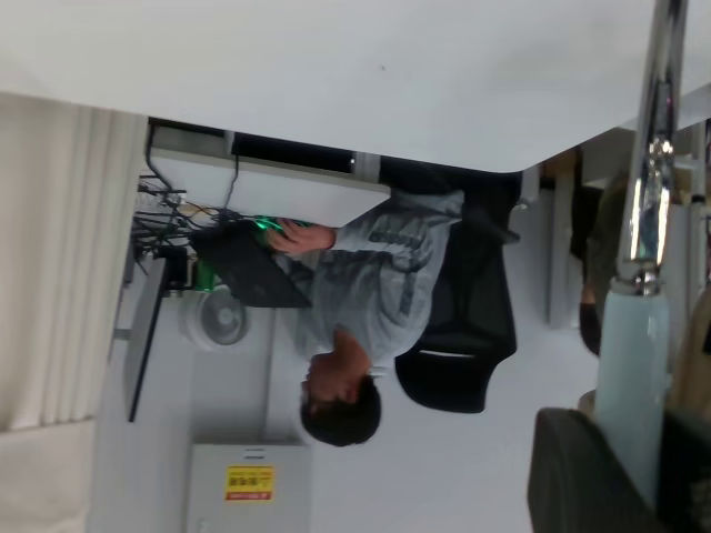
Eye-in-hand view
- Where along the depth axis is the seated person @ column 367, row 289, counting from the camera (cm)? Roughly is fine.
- Somewhere near 211 centimeters.
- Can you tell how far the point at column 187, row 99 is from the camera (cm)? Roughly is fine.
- Estimated at 65 centimeters.
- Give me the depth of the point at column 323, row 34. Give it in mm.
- 493 millimeters, roughly.
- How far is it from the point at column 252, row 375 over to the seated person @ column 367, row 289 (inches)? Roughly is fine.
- Approximately 64 inches.
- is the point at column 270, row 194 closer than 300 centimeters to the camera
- yes
